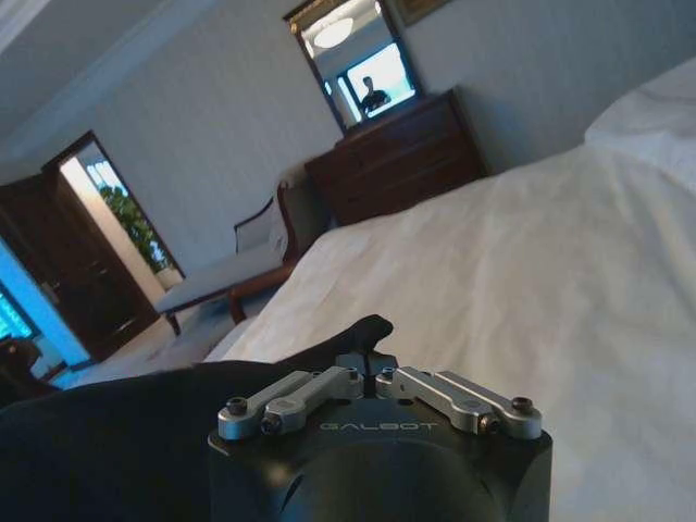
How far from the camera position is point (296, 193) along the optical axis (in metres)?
3.12

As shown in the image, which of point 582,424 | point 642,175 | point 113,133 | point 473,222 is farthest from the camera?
point 113,133

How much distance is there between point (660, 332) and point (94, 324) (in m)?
4.98

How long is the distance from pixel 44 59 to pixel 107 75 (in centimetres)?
59.8

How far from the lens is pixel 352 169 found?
9.893ft

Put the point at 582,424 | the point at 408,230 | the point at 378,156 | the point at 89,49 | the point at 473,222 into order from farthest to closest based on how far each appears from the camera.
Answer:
1. the point at 89,49
2. the point at 378,156
3. the point at 408,230
4. the point at 473,222
5. the point at 582,424

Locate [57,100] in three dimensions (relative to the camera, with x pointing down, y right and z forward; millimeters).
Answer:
(-1575, -2736, 4033)

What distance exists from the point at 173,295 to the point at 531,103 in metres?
3.23

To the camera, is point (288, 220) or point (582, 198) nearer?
point (582, 198)

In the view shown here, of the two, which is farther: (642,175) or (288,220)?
(288,220)

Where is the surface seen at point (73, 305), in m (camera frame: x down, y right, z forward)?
(0.410, -2.751, 4.310)

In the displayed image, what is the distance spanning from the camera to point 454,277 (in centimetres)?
81.0

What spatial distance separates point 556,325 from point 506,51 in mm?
2881

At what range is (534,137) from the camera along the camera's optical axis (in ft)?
9.91

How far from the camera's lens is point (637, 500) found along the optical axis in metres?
0.33

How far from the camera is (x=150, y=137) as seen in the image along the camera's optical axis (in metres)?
3.95

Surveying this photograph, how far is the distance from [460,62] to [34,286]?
4285mm

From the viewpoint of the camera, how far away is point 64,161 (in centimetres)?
435.8

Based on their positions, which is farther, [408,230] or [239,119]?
[239,119]

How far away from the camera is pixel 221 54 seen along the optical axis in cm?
342.4

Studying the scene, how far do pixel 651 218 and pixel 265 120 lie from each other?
10.825 ft

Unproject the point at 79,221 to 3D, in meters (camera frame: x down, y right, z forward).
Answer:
(-0.474, -2.859, 4.590)

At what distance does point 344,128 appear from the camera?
3.35 meters
